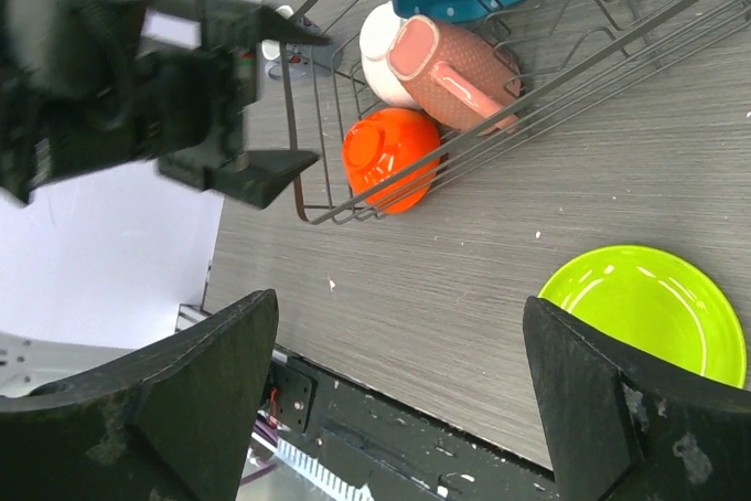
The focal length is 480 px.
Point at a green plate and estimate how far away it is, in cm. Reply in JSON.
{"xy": [629, 287], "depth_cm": 35.7}
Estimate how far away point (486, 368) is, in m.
0.438
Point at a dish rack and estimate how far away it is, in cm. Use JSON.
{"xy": [593, 35], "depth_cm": 41.0}
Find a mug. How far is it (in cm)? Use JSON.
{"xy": [447, 66], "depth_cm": 36.6}
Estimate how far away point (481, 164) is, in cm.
46.9
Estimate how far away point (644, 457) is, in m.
0.074
